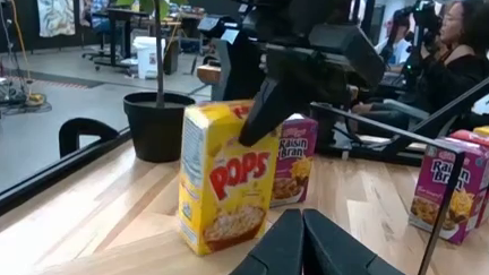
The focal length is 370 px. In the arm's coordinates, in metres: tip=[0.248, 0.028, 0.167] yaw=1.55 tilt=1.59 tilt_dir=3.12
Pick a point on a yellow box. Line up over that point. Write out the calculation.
Yellow box: pixel (223, 178)
Going straight down, the gripper lands: below the image
Gap right in the image ~ -0.044 m
Gap up in the image ~ 0.183 m
Image right, in the arm's axes = (cos(yaw), sin(yaw)) = (cos(1.55), sin(1.55)) = (0.021, 1.000)
Image up, in the arm's axes = (-sin(yaw), cos(yaw)) = (-1.000, 0.021)
Move = gap right * image right + gap up * image up = -0.044 * (0.021, 1.000) + 0.183 * (-1.000, 0.021) = (-0.184, -0.040) m
Goal = tip + move = (0.248, 0.028) + (-0.184, -0.040) = (0.064, -0.012) m
Distance to move = sqrt((-0.184)**2 + (-0.040)**2) = 0.188 m
Lined up before the move (within 0.02 m)? 0.188 >= 0.02, so no
